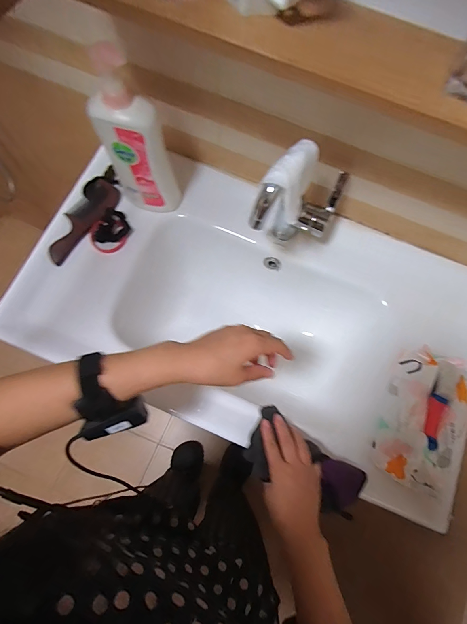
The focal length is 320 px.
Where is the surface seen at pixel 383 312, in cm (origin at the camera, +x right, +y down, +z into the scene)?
(32.2, 0.3, 67.6)

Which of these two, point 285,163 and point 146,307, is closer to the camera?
point 285,163

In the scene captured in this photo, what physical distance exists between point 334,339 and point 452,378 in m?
0.24

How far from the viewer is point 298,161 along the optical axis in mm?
410

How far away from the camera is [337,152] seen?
51.4 cm

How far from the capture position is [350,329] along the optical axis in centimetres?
70.4

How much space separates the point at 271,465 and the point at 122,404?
239 millimetres

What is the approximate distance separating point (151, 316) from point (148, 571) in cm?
47.2

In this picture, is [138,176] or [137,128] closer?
[137,128]

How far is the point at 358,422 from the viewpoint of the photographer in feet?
2.32

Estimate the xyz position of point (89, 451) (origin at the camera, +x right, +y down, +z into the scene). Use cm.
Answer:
(-51.6, 50.1, 114.4)

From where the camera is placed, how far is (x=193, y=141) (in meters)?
0.66

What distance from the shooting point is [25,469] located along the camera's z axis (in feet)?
3.83

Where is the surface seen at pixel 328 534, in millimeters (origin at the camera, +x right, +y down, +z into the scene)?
(204, 473, 655)

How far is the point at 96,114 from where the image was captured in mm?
468

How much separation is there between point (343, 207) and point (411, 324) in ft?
0.93

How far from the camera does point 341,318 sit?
0.70 meters

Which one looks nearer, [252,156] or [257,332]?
[257,332]

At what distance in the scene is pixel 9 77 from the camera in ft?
3.21

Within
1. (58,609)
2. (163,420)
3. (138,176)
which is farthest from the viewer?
(163,420)

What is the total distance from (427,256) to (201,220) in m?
0.44

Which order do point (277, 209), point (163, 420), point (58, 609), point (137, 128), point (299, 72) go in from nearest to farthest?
point (58, 609) < point (299, 72) < point (137, 128) < point (277, 209) < point (163, 420)

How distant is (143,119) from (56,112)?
1.03 m
